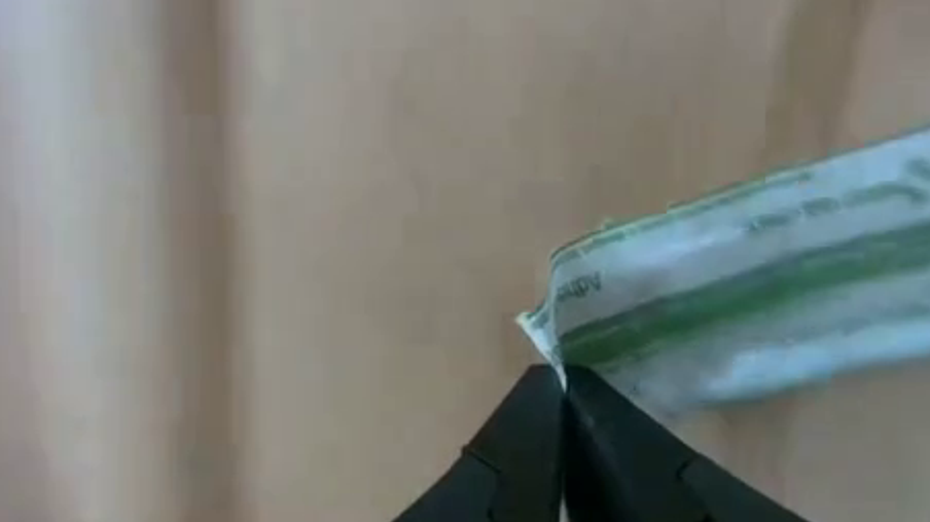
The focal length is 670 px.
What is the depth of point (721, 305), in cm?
10.5
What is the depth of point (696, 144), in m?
0.101
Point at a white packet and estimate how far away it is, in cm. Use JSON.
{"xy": [819, 274], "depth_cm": 10.1}
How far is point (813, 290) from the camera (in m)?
0.102
